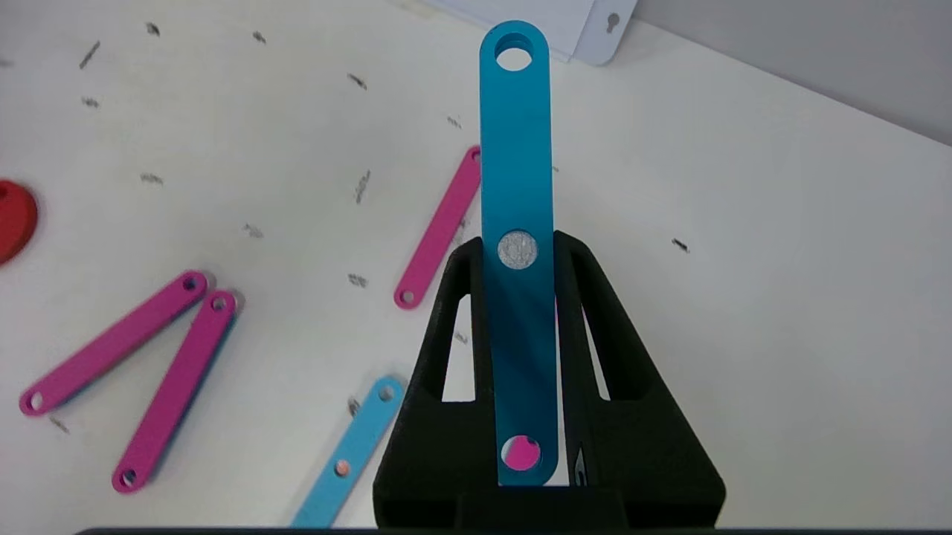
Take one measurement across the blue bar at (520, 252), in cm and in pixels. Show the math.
Actual size ≈ 1.8 cm
Endpoints: (483, 254), (552, 252)
Size in the image = √((552 − 483)² + (254 − 252)²) = 69 px
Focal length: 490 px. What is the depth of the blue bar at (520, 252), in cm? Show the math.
Distance = focal length × actual size ÷ size in the image = 490 × 1.8 ÷ 69 = 12.8 cm
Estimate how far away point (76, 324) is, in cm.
31.7
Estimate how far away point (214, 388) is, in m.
0.31
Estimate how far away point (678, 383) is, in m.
0.31
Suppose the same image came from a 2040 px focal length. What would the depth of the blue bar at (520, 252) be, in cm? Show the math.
Distance = focal length × actual size ÷ size in the image = 2040 × 1.8 ÷ 69 = 53.2 cm
